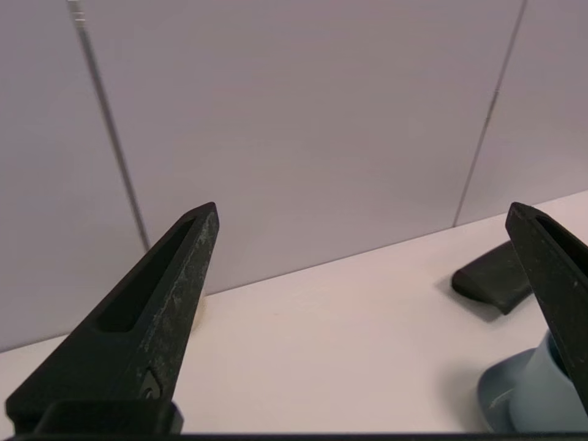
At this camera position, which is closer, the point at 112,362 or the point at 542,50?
the point at 112,362

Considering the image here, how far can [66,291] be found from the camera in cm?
41.3

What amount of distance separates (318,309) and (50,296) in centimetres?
27.7

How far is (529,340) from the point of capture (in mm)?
414

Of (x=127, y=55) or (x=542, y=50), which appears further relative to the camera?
(x=542, y=50)

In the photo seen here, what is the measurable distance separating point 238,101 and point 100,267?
21.6 centimetres

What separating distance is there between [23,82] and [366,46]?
10.97 inches

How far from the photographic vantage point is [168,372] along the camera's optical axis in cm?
8.5

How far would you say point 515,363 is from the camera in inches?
14.70

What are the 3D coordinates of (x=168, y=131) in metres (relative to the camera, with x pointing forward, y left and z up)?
(0.354, 0.108, 0.077)

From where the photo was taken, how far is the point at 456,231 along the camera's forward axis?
57.3 centimetres

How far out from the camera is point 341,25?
0.350 m

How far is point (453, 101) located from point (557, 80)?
168 millimetres

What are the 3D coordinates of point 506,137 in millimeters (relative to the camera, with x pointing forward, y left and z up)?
(511, -289, 113)

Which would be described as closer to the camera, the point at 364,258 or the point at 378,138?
the point at 378,138

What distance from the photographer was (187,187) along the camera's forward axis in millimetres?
392

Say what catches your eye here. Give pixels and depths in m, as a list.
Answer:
- cup (541, 392): 0.286 m

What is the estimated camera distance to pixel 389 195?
49.6 cm
